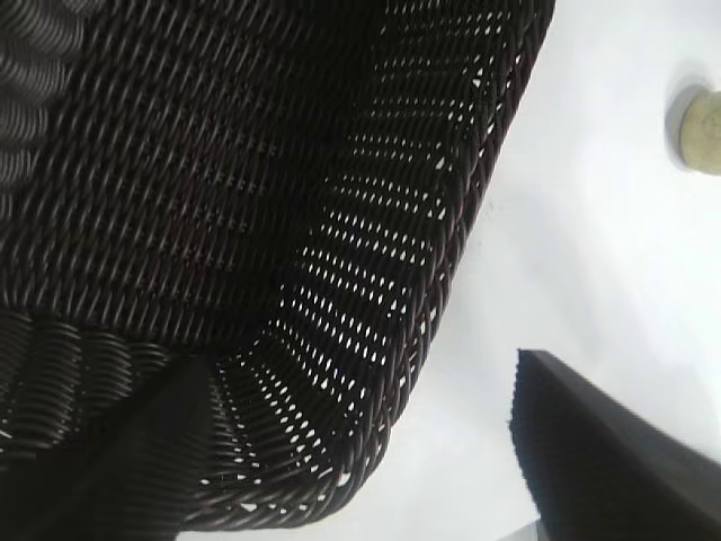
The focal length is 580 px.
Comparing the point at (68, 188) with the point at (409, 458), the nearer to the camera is the point at (68, 188).
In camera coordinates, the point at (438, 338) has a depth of 38.5 centimetres.
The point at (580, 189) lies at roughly 41.9 centimetres from the camera.
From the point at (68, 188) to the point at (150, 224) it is 3.8 centimetres.
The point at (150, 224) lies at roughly 28.2 centimetres from the camera.
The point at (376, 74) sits 31.5 centimetres from the camera.
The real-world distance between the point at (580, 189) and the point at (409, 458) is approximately 22.3 centimetres.
